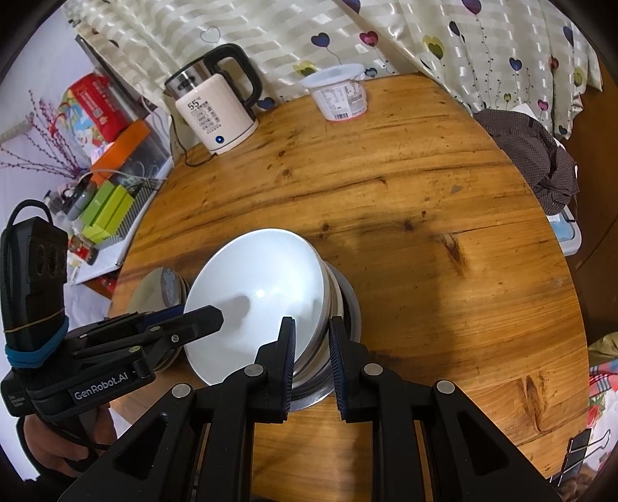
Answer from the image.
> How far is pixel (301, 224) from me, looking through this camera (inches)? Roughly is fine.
Approximately 11 inches.
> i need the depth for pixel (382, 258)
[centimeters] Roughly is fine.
Approximately 22 centimeters.
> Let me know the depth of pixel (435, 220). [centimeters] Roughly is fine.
Approximately 21 centimeters.
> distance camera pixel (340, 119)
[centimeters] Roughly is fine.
Approximately 37 centimeters.
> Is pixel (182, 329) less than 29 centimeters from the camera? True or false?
True.
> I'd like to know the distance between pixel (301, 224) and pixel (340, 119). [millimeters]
Approximately 239 millimeters.
